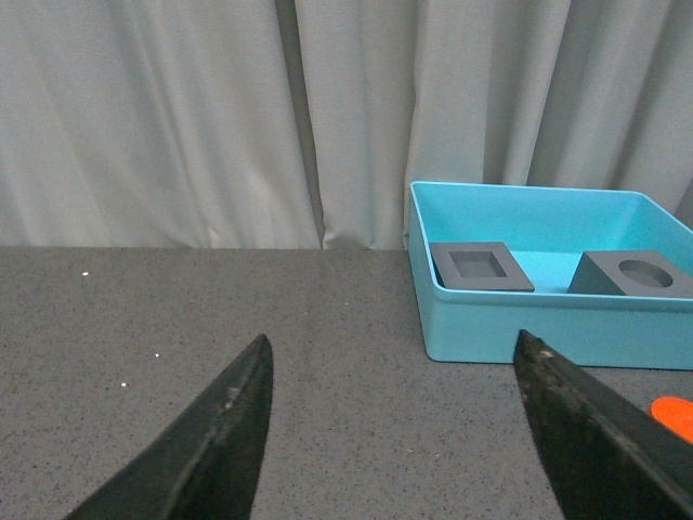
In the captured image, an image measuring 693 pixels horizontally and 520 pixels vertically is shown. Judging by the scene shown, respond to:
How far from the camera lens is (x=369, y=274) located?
1.915 feet

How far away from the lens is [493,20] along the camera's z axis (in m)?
0.465

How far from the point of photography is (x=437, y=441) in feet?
1.228

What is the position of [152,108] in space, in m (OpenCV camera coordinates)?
(-0.236, -0.192, 0.522)

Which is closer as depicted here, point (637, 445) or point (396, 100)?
point (637, 445)

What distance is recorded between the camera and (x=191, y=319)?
49.8 cm

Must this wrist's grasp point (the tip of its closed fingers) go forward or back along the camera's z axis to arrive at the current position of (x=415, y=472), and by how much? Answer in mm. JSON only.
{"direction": "forward", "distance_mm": 248}

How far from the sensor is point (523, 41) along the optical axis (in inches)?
19.46

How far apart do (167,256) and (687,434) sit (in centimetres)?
59.5

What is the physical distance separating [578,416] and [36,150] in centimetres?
65.3

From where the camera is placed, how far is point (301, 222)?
1.983ft

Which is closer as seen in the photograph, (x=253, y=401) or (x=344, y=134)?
(x=253, y=401)

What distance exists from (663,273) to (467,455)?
0.992 ft

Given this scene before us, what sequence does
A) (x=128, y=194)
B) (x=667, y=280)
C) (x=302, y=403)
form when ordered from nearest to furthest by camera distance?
(x=302, y=403), (x=667, y=280), (x=128, y=194)

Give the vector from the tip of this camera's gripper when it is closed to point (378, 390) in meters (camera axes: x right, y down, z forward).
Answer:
(0.021, 0.102, 0.318)

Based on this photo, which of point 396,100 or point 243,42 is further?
point 396,100

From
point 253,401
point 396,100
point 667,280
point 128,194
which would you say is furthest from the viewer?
point 128,194

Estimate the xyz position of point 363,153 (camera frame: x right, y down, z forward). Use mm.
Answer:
(22, -142, 545)

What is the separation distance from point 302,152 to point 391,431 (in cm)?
35.5

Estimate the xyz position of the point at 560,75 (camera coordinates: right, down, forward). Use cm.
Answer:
(26.6, -23.7, 53.1)

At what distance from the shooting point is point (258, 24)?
459 millimetres

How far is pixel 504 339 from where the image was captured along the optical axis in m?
0.425

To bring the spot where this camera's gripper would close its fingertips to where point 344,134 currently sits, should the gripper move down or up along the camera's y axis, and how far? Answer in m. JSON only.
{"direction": "up", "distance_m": 0.176}

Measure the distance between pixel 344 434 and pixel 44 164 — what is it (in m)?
0.504

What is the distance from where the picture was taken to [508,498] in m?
0.333

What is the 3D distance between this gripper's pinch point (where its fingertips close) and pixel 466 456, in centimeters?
31.1

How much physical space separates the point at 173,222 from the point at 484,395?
458 millimetres
